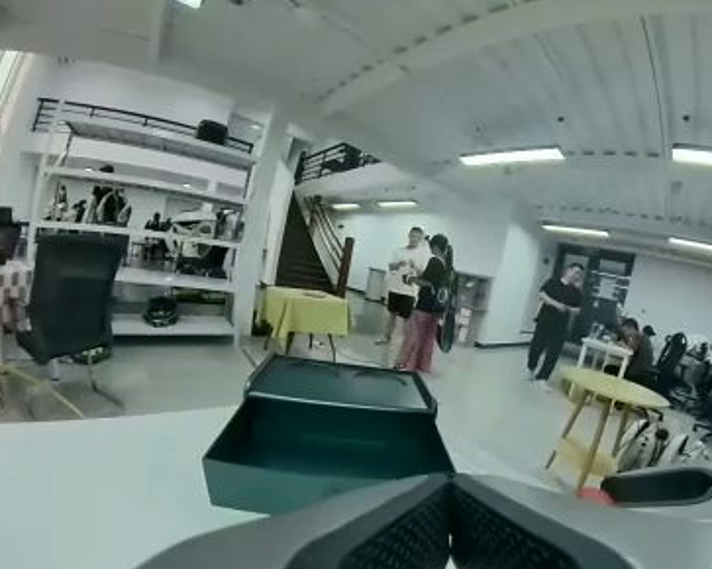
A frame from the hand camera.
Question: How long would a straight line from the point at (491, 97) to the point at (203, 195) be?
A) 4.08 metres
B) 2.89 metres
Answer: B

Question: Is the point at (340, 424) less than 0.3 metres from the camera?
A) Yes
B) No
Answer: B

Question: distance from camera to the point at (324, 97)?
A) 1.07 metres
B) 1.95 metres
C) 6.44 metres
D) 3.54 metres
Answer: D

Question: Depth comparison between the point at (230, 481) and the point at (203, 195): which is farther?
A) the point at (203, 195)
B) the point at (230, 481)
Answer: A

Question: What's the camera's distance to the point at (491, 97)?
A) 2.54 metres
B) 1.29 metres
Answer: A

